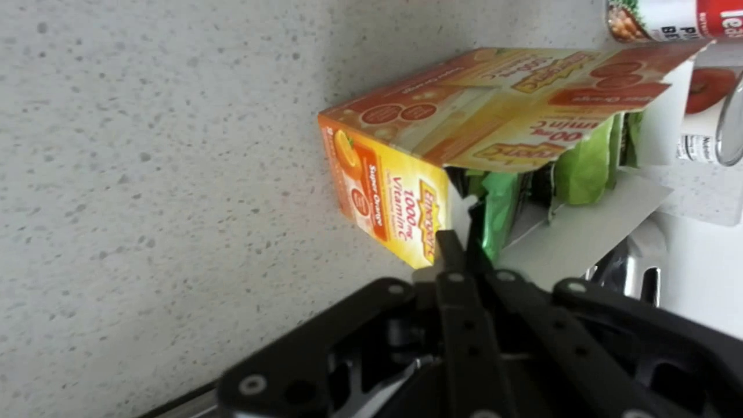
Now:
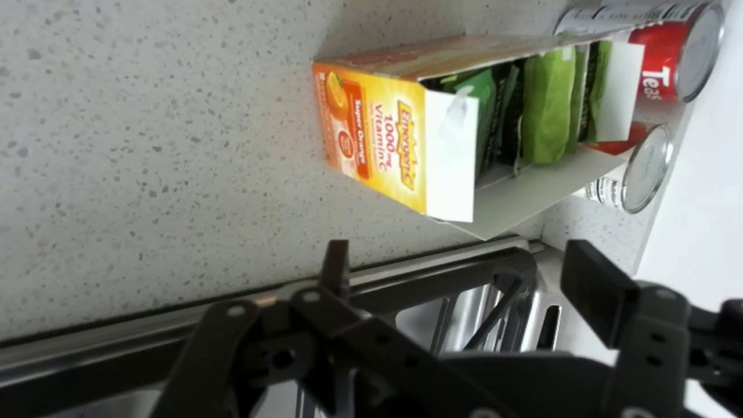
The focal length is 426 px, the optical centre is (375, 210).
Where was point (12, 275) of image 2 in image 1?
[161, 348]
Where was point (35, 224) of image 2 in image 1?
[170, 302]
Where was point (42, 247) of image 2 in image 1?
[179, 320]
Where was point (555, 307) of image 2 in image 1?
[652, 270]
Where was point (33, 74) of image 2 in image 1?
[143, 176]
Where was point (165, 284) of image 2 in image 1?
[282, 327]
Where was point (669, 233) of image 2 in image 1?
out of view
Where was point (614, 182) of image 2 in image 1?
[706, 139]
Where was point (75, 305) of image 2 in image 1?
[214, 362]
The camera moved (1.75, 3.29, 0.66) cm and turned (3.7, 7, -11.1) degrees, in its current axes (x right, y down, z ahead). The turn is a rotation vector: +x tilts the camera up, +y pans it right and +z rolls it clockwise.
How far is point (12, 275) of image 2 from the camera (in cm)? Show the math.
In image 1: (161, 348)
Lens distortion: small
Without the rotation = (161, 348) rotated by (-3.7, -7, 11.1) degrees = (57, 337)
Parallax in y = 337 - 275 = 62 px
Pixels from centre = 337 - 210 = 127 px
Depth = (focal length * move down - pixels from centre * move ahead) / parallax = (426 * 3.29 - 127 * 0.66) / 62 = (1401.54 - 83.82) / 62 = 1317.72 / 62 = 21.3 cm
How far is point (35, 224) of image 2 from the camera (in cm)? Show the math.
In image 1: (170, 302)
Lens distortion: small
Without the rotation = (170, 302) rotated by (-3.7, -7, 11.1) degrees = (80, 289)
Parallax in y = 289 - 224 = 65 px
Pixels from centre = 289 - 210 = 79 px
Depth = (focal length * move down - pixels from centre * move ahead) / parallax = (426 * 3.29 - 79 * 0.66) / 65 = (1401.54 - 52.14) / 65 = 1349.4 / 65 = 20.8 cm
